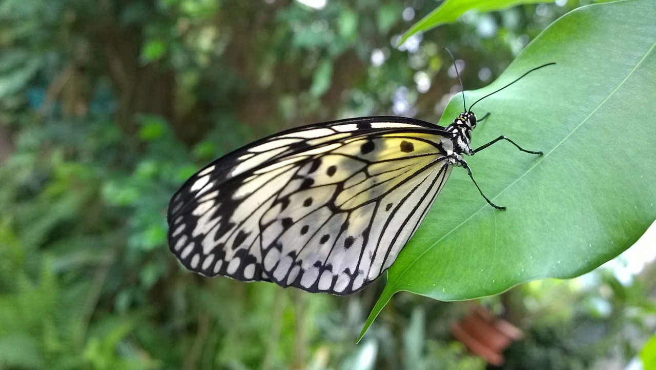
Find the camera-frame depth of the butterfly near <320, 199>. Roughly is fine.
~12 centimeters
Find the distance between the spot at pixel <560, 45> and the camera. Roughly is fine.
~9 centimeters
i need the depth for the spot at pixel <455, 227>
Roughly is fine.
~9 centimeters
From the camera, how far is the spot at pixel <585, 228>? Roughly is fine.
~8 centimeters
